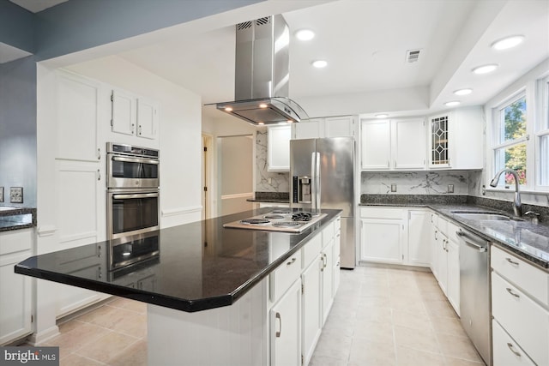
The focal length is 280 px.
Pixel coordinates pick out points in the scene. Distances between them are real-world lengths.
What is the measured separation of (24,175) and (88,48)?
113 centimetres

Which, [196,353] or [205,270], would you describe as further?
[196,353]

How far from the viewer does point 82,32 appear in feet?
6.83

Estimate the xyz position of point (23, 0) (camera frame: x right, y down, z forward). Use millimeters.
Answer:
(-1901, -1384, 2150)

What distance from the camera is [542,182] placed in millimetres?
2406

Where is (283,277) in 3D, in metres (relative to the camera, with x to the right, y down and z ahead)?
(0.04, 0.44, 1.32)

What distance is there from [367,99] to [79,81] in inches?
135

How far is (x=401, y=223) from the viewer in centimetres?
391

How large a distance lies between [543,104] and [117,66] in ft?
12.9

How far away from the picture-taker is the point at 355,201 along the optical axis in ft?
13.1

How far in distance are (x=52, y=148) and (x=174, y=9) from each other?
59.8 inches

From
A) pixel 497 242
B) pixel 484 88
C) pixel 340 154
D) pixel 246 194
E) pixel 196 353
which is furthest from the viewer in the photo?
pixel 246 194

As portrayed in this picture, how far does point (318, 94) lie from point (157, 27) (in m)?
2.81

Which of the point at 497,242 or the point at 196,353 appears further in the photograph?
the point at 497,242

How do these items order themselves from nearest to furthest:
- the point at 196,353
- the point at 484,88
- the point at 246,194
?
the point at 196,353, the point at 484,88, the point at 246,194

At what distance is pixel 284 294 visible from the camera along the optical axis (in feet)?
4.40

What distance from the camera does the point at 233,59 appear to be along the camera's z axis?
9.78ft

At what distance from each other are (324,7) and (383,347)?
8.35 ft

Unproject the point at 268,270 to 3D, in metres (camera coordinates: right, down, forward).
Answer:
(-0.02, 0.33, 1.06)

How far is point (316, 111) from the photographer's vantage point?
430 cm

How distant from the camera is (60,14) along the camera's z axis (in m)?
2.17

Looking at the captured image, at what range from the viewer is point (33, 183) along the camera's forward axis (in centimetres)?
220
